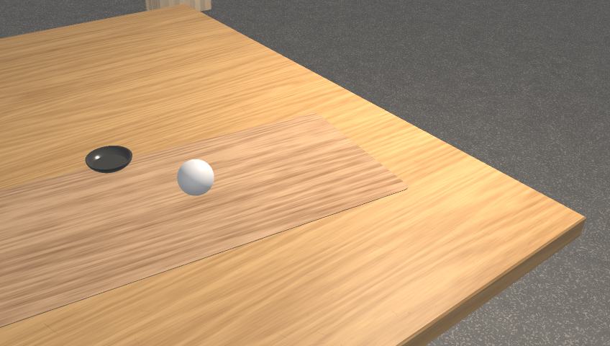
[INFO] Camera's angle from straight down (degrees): 57
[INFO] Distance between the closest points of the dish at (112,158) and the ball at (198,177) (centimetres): 7.4
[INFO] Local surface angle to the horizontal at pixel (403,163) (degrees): 0
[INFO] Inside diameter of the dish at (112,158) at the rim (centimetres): 5.0
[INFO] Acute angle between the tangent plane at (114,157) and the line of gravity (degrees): 88
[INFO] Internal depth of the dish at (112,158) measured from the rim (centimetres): 0.9
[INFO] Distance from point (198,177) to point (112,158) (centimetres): 14.0
